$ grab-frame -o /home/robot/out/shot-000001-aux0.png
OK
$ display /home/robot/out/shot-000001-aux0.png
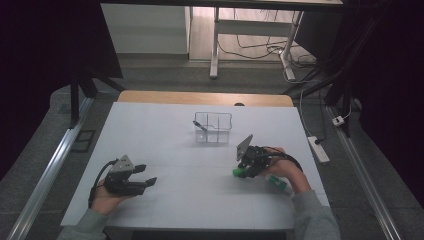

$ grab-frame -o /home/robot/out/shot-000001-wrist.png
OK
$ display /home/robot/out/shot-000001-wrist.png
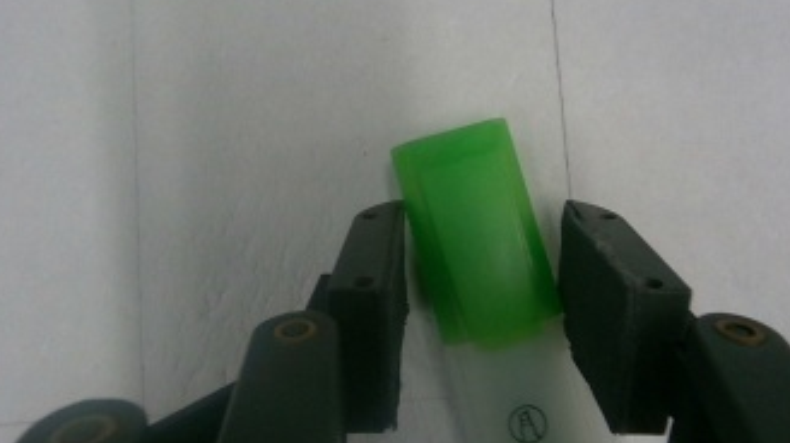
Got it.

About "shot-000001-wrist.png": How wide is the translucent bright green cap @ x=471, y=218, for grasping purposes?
about 2.3 centimeters
